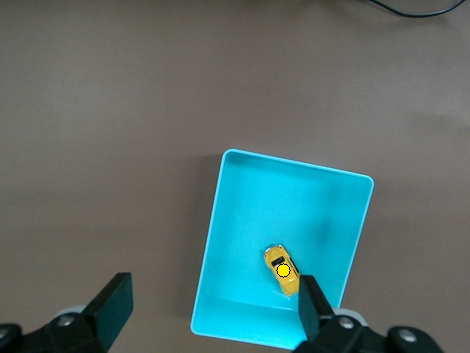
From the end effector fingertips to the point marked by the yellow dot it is 40.0 cm.
